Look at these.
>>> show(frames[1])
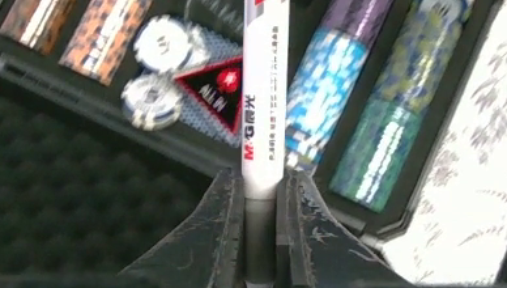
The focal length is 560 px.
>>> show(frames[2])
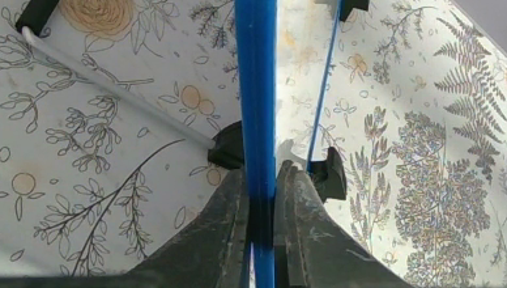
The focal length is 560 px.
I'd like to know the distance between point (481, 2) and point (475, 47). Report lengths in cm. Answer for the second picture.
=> Around 9.3cm
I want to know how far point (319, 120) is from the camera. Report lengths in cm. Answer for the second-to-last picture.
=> Around 36.4cm
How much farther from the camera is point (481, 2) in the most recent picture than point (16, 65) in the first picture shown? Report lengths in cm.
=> 15.9cm
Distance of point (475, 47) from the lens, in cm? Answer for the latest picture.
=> Around 49.4cm
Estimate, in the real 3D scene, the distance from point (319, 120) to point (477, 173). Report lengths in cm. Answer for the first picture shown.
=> Around 14.0cm
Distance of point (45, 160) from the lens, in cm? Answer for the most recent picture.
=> Around 23.3cm
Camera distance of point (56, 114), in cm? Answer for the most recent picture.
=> Around 24.2cm
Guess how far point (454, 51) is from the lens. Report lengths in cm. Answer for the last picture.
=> Around 46.8cm
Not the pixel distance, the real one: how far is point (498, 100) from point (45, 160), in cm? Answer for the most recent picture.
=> Around 39.7cm
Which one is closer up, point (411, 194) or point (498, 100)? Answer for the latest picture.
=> Point (411, 194)
